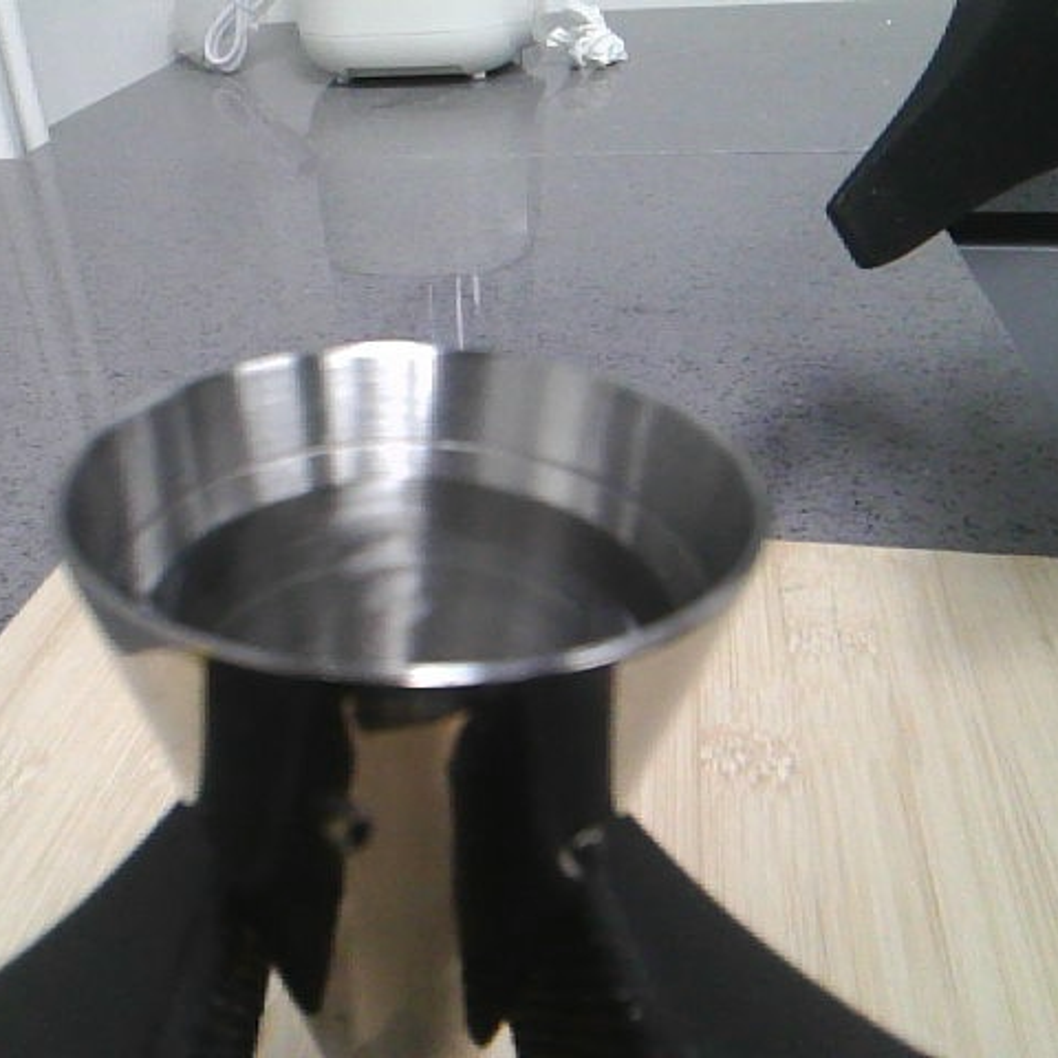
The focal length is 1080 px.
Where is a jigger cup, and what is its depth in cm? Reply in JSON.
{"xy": [408, 585], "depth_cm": 10.7}
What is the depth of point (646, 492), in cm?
9.8
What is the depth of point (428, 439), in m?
0.111
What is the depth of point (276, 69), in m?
1.059
